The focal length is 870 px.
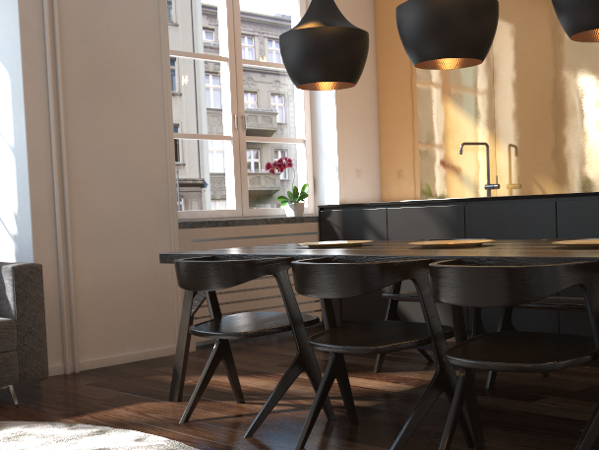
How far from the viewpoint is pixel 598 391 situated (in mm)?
3755

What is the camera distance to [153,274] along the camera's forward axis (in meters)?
5.28

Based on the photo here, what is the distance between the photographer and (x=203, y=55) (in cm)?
588

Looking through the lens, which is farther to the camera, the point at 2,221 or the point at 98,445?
the point at 2,221

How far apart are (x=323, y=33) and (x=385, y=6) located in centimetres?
296

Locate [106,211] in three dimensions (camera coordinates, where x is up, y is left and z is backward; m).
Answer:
(0.08, 1.11, -5.07)

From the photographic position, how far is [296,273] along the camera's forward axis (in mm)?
2972

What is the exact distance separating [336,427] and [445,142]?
333cm

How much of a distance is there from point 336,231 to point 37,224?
212 cm

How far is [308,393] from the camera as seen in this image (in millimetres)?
4018

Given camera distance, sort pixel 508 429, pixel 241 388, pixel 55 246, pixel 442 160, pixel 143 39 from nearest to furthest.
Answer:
pixel 508 429, pixel 241 388, pixel 55 246, pixel 143 39, pixel 442 160

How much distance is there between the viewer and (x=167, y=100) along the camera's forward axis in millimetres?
5363

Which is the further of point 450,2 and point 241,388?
point 241,388

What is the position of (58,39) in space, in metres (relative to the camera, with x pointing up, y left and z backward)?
(1.00, 1.31, -4.86)

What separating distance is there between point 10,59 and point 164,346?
1.85 metres

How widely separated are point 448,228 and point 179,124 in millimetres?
48834

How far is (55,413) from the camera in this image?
3862mm

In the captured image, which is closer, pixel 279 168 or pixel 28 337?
pixel 28 337

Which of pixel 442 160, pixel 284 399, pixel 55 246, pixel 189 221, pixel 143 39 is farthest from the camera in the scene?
pixel 442 160

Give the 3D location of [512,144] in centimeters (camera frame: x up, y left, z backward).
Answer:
(54, -144, -582)

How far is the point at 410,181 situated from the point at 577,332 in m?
2.09

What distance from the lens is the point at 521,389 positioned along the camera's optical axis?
152 inches

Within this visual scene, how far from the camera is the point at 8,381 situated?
13.3ft
